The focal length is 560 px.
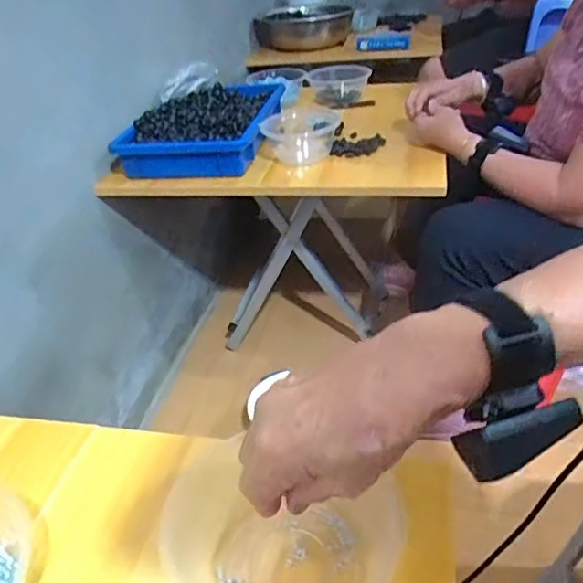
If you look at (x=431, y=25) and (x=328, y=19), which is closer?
(x=328, y=19)

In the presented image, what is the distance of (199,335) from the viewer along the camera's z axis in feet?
4.431

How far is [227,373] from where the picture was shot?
1.331 metres

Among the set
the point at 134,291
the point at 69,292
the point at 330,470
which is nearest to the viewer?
the point at 330,470

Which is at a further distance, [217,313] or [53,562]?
[217,313]

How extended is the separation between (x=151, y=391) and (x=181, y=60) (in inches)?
31.84

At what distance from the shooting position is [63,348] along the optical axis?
917 mm

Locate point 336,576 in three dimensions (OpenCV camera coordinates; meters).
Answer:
(0.029, 0.181, 0.353)

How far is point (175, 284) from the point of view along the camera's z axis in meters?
1.340

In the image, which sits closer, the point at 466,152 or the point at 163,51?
the point at 466,152

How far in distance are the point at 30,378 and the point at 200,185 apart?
404mm

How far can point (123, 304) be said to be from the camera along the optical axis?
1128 mm

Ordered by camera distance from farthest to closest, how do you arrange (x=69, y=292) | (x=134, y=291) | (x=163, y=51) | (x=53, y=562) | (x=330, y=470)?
(x=163, y=51) → (x=134, y=291) → (x=69, y=292) → (x=53, y=562) → (x=330, y=470)

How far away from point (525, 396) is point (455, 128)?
70.8 cm

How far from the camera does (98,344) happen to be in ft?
3.372

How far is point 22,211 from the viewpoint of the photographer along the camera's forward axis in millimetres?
810

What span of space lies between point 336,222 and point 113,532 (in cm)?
111.4

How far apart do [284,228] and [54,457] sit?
77.6 centimetres

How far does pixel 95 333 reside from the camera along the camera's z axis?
1.018 meters

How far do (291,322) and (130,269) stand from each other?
0.443 m

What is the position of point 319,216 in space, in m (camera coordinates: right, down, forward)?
(0.071, -0.193, 1.422)

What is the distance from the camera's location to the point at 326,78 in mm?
1300

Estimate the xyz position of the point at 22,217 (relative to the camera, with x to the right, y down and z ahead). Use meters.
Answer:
(-0.393, -0.109, 0.811)
